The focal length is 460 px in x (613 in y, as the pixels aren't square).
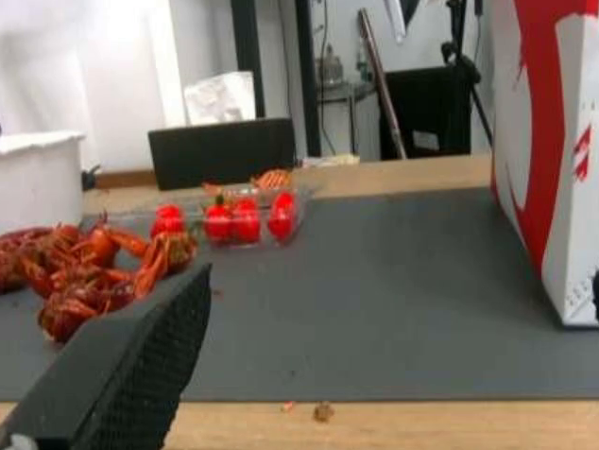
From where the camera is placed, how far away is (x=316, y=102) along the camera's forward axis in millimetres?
1582

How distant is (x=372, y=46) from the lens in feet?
8.788

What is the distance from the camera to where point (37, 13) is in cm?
99.4

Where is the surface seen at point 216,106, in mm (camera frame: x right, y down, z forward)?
(-142, -157, 860)

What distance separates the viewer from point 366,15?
280.3 centimetres

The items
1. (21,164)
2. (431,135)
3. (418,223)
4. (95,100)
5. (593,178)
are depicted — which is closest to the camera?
(593,178)

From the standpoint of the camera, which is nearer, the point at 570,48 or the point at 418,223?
the point at 570,48

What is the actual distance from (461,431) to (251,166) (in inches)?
25.70

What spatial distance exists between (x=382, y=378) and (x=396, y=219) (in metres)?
0.271

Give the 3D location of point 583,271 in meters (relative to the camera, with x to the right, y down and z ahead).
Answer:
(0.164, 0.020, 0.247)

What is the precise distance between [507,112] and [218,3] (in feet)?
2.841

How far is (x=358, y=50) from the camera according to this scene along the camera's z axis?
114.88 inches

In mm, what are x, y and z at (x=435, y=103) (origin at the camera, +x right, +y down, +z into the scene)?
(797, -532, 2655)

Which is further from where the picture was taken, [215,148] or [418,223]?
[215,148]

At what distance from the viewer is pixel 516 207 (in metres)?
0.357

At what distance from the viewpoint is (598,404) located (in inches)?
7.90

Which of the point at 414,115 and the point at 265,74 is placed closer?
the point at 265,74

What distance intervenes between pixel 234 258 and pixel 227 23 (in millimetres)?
759

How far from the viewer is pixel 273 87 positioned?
1.317m

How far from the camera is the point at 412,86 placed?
8.873 feet

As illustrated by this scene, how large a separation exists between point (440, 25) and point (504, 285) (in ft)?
8.803

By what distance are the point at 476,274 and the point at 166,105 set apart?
0.740 m

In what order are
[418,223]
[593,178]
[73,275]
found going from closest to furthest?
1. [593,178]
2. [73,275]
3. [418,223]
